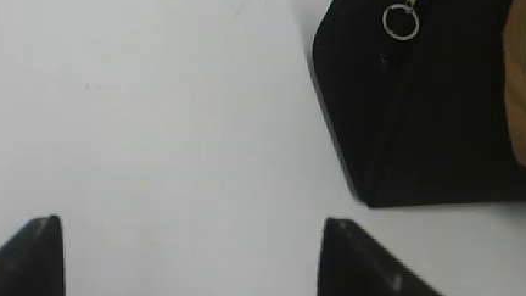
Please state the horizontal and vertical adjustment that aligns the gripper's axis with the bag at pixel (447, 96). Right 14.8 cm / down 4.7 cm
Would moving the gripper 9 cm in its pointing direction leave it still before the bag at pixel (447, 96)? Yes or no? Yes
